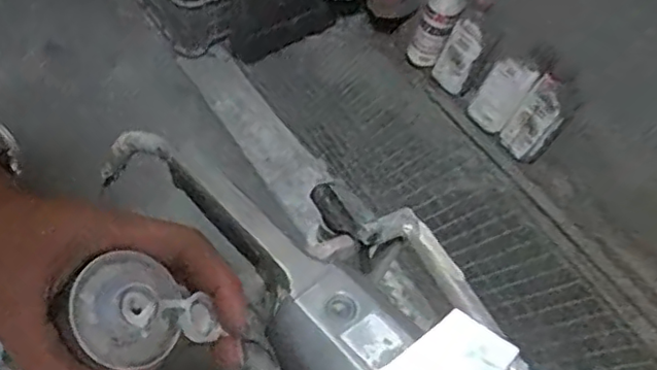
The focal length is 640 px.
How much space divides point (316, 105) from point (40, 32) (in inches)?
30.25

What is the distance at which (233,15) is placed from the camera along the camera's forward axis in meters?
1.505

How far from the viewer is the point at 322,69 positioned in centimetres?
161.4

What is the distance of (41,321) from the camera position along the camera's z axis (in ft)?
0.917

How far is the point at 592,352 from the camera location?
1385mm

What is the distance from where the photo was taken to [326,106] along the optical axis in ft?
5.252

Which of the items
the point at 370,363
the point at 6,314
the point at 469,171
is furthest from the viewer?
the point at 469,171

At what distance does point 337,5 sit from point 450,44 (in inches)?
11.21

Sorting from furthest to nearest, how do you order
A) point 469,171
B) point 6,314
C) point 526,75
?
1. point 469,171
2. point 526,75
3. point 6,314

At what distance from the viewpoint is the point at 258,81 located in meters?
1.542

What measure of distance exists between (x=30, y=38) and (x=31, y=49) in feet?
0.098

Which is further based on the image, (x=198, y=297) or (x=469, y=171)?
(x=469, y=171)

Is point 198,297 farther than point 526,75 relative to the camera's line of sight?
No

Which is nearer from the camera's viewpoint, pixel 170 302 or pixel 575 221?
pixel 170 302

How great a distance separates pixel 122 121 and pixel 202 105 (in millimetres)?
235

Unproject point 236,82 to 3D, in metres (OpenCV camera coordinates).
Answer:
(-0.223, -0.242, 1.533)

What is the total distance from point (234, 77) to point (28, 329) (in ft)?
4.267

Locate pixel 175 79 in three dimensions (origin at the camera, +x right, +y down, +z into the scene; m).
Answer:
(-0.376, -0.257, 1.549)

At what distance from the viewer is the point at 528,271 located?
1.455m

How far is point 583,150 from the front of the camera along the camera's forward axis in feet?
4.757

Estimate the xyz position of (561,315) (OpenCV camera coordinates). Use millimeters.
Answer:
(476, 278, 1431)

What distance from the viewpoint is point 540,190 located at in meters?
1.518

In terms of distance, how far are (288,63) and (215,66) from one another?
17.5cm
